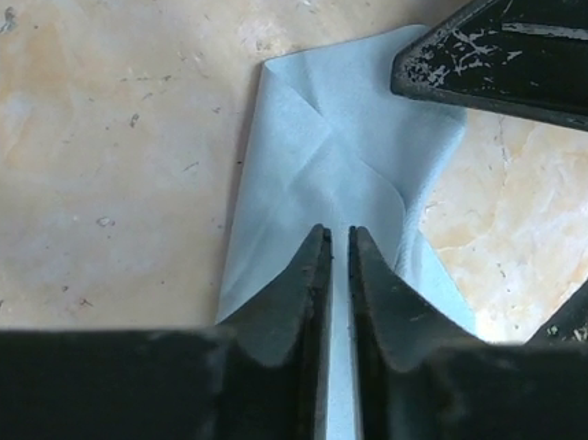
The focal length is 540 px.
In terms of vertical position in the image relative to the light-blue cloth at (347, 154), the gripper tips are further down.
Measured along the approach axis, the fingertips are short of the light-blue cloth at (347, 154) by 0.031 m.
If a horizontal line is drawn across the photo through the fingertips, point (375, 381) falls below it.
